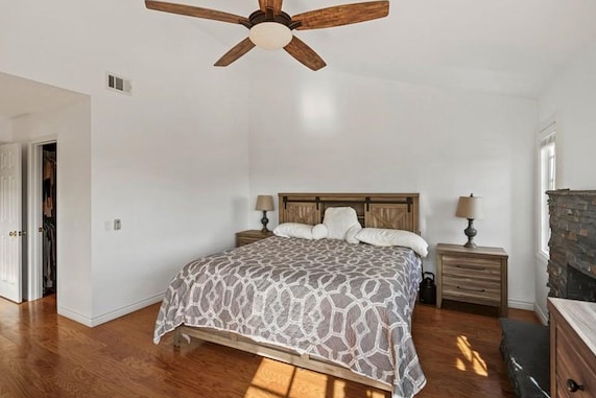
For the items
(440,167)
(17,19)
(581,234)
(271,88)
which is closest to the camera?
(581,234)

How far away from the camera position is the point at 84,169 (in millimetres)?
3032

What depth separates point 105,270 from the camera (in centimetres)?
312

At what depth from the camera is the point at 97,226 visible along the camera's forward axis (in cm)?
302

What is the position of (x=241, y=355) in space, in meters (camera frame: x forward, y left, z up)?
(2.48, 0.49, -1.35)

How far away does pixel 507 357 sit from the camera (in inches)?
85.8

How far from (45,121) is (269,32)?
3.14 m

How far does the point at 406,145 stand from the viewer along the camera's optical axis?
13.6 ft

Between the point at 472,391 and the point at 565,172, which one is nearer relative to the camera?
the point at 472,391

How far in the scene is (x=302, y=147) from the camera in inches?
191

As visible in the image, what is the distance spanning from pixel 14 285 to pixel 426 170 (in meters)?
5.64

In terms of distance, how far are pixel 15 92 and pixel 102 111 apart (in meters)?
0.77

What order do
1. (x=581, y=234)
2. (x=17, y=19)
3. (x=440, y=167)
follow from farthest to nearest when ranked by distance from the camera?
(x=440, y=167) → (x=17, y=19) → (x=581, y=234)

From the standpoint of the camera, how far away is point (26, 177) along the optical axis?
12.4 feet

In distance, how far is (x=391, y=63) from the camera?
3.44 meters

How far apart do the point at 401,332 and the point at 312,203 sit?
291 cm

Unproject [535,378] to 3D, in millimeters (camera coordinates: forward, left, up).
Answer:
(1816, -1458, -1103)

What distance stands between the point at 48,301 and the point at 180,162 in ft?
8.17

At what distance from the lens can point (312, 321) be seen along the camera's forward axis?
2.11 meters

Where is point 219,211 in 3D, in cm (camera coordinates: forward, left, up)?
(469, 128, -20)

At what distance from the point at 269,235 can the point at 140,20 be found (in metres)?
3.32

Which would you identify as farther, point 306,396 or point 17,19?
point 17,19

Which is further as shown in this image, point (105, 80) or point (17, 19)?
point (105, 80)
